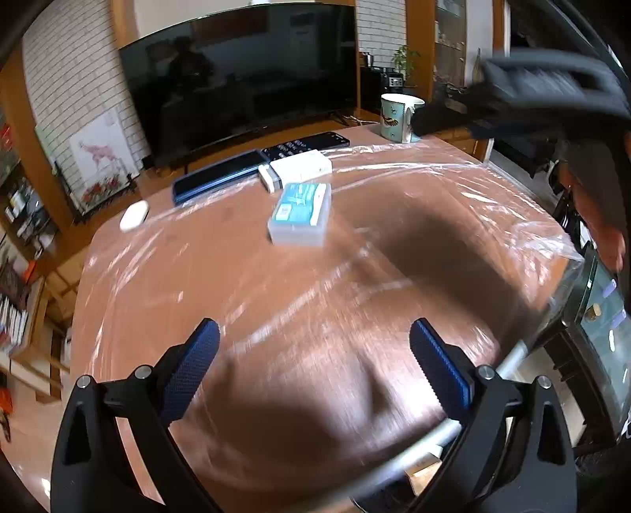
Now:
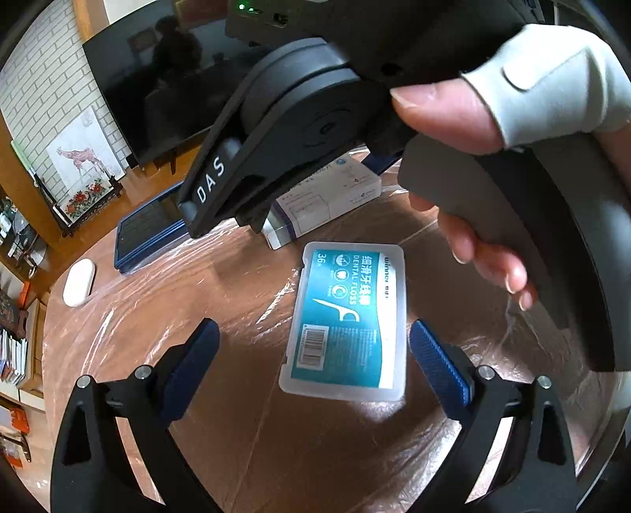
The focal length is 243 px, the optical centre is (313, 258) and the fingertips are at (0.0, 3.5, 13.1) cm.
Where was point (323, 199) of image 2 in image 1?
[298, 170]
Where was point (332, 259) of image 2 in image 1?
[296, 186]
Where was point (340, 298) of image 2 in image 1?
[298, 197]
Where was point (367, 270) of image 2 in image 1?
[312, 189]
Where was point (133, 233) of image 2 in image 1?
[187, 182]
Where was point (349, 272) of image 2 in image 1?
[303, 190]
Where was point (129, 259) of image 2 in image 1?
[184, 197]
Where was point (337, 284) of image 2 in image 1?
[297, 194]
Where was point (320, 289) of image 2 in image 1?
[289, 195]
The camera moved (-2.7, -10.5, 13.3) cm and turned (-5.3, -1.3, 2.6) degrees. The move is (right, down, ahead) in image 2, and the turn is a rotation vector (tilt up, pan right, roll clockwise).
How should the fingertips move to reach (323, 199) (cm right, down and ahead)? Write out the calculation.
Same point in image 1: (298, 170)
Lens distortion: too large to triangulate
Depth ≈ 16.5 cm
Right of the camera = (x − centre x) × depth / focal length = (323 − 313) × 16.5 / 243 = 0.7 cm
Down from the camera = (y − centre y) × depth / focal length = (199 − 258) × 16.5 / 243 = -4.0 cm
From the fingertips = (right, down, depth) − fingertips = (0.7, -4.0, 16.5) − (0.0, 3.5, 13.1) = (0.7, -7.5, 3.4) cm
If I closed now, would that point be between the fingertips? no
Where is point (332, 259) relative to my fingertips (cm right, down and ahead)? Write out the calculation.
Same point in image 1: (296, 186)
Lens distortion: small
Corrected for the turn = (296, 186) rotated by (5.3, 1.3, -2.6) degrees = (297, 162)
Disparity in y = 162 − 259 = -97 px
Pixels from centre = 162 − 258 = -96 px
Depth = (focal length × move down − pixels from centre × move ahead) / disparity = (243 × (-10.5) − (-96) × 13.3) / (-97) = (-2551.5 − (-1276.8)) / (-97) = -1274.7 / (-97) = 13.1 cm
Right of the camera = (x − centre x) × depth / focal length = (332 − 313) × 13.1 / 243 = 1.0 cm
Down from the camera = (y − centre y) × depth / focal length = (259 − 258) × 13.1 / 243 = 0.1 cm
From the fingertips = (right, down, depth) − fingertips = (1.0, 0.1, 13.1) − (0.0, 3.5, 13.1) = (1.0, -3.4, 0.0) cm
If I closed now, would that point be between the fingertips? no
